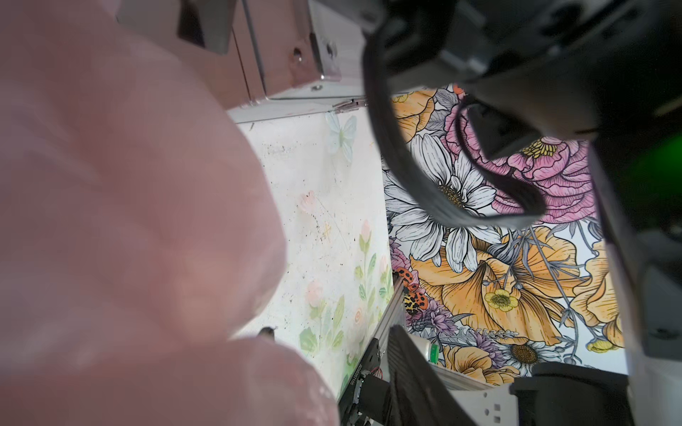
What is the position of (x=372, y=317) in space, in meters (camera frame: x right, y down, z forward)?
(0.091, 0.239, 0.544)

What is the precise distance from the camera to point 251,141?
0.860 feet

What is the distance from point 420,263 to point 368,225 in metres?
0.263

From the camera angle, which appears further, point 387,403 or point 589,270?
point 589,270

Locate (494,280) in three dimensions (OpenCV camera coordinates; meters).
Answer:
(0.401, 0.173, 0.587)

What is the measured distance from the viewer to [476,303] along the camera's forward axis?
0.629 m

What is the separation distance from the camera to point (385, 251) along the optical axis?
601mm

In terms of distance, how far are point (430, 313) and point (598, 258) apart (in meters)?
0.390

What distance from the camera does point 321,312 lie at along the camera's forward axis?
0.379 meters

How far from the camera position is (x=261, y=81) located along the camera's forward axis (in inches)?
4.52

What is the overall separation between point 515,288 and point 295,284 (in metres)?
0.550

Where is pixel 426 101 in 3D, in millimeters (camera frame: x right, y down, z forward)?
(217, -222, 549)

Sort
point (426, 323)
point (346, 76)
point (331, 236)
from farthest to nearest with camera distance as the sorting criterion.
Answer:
point (426, 323) → point (331, 236) → point (346, 76)

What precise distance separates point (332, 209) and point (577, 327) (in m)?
0.606

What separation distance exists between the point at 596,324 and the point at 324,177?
0.646 meters

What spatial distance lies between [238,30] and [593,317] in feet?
2.532

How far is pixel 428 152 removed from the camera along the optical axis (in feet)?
1.900

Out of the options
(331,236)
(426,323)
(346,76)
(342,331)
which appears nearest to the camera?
(346,76)

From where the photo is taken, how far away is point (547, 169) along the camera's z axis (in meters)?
0.472

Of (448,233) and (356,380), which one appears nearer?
(356,380)

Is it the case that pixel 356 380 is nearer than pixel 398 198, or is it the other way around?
pixel 356 380

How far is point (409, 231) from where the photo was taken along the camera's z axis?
0.670 meters

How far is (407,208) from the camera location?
0.652 meters
